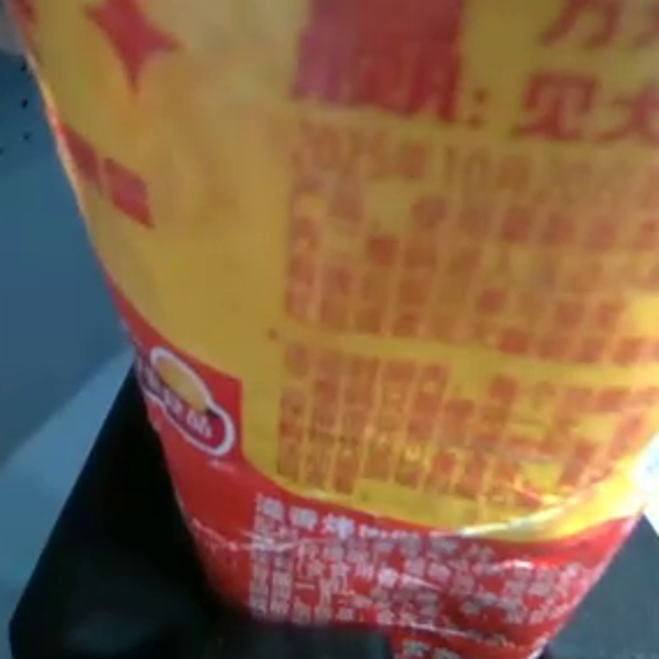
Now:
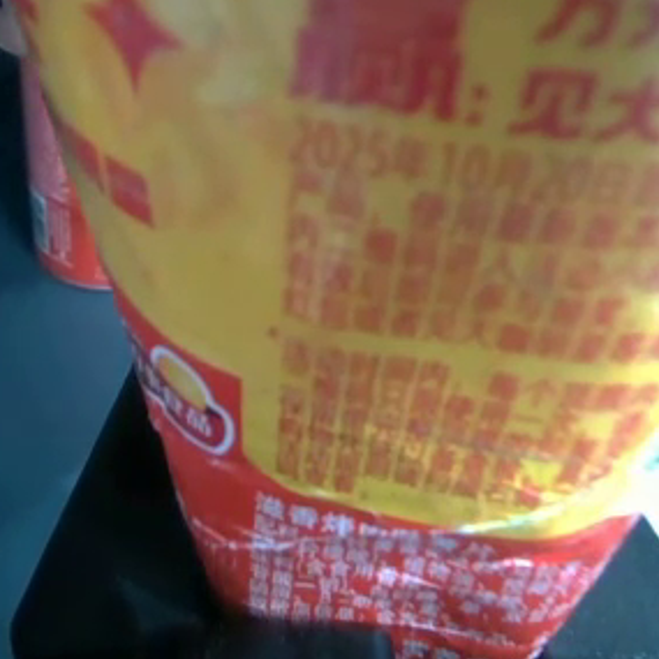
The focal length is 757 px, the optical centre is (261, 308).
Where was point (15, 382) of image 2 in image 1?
out of view
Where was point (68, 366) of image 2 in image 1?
out of view
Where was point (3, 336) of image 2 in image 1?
out of view
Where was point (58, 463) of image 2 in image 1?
out of view
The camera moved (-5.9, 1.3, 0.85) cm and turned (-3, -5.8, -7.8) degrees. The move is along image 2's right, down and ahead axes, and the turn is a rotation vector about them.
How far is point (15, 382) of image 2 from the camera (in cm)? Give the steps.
In image 1: out of view, so can't triangulate
Estimated depth ≈ 30.4 cm
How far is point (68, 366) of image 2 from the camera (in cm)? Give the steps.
In image 1: out of view, so can't triangulate
Estimated depth ≈ 31.6 cm
